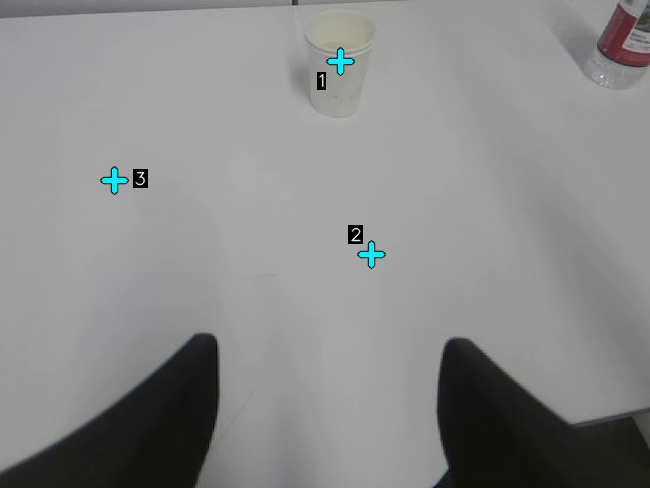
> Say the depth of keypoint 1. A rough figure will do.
47 cm.
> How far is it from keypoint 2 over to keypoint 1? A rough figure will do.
18 cm.
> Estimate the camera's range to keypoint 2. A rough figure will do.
42 cm.
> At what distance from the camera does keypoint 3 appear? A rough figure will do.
46 cm.
